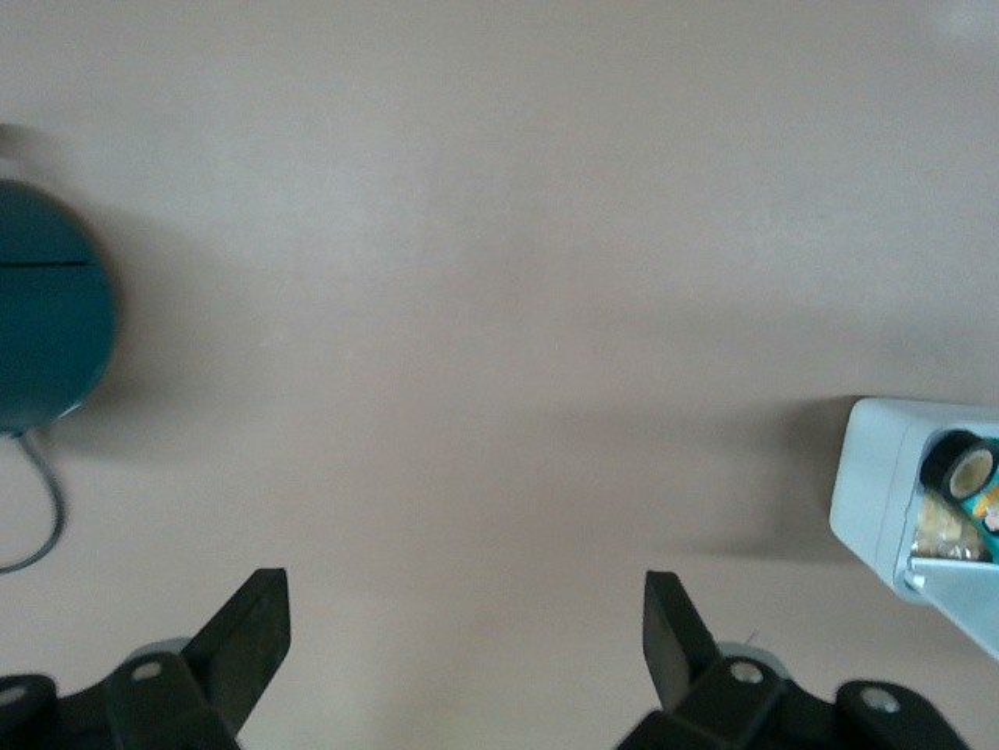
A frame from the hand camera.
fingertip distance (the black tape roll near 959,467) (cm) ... 43.3
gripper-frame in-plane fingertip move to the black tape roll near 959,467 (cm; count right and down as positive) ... [33.8, 2.4]
